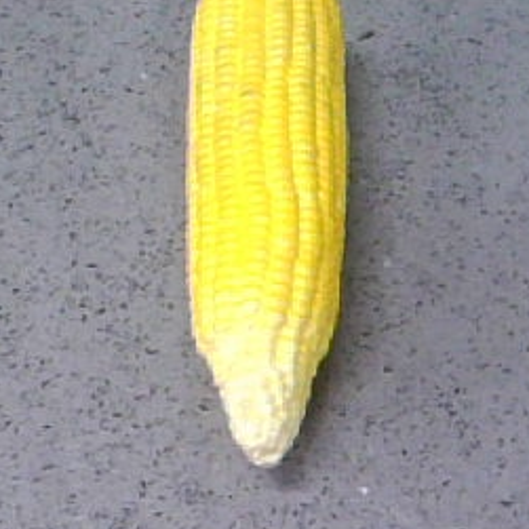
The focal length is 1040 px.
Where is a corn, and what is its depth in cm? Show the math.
Pixel: (264, 102)
Edges: (188, 209), (344, 209)
Apparent size = 344 - 188 = 156 px
Real size ≈ 4.4 cm
Distance = focal length × real size / apparent size = 1040 × 4.4 / 156 = 29.3 cm
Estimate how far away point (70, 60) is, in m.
0.384
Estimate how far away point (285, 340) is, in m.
0.269
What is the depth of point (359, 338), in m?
0.313
